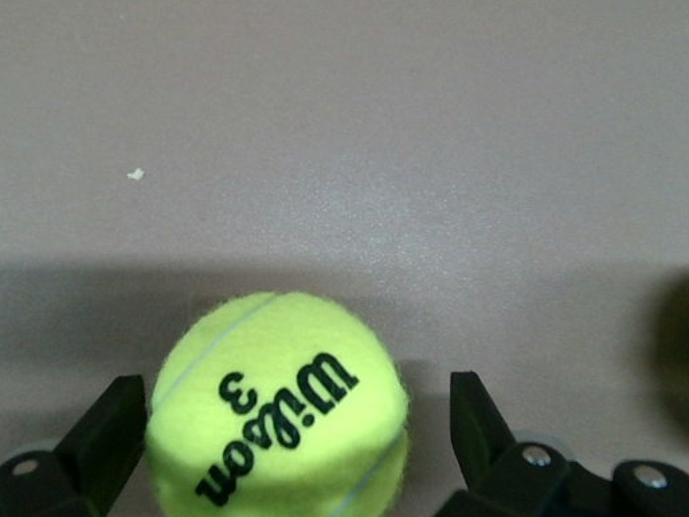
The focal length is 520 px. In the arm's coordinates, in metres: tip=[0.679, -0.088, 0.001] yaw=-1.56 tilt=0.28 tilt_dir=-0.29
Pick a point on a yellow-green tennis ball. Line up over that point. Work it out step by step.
Yellow-green tennis ball: at (281, 400)
Spot straight below the gripper: (299, 391)
Error right in the image: about -0.005 m
Error up in the image: about 0.005 m
Image right, in the arm's axes = (cos(yaw), sin(yaw)) = (cos(-1.56), sin(-1.56)) = (0.011, -1.000)
Image up, in the arm's axes = (-sin(yaw), cos(yaw)) = (1.000, 0.011)
Move = error right * image right + error up * image up = -0.005 * (0.011, -1.000) + 0.005 * (1.000, 0.011) = (0.005, 0.005) m
New position = tip + move = (0.679, -0.088) + (0.005, 0.005) = (0.684, -0.083) m
Length of the move = sqrt(0.005^2 + 0.005^2) = 0.007 m
Lined up before moving (within 0.02 m)? 0.007 < 0.02, so yes
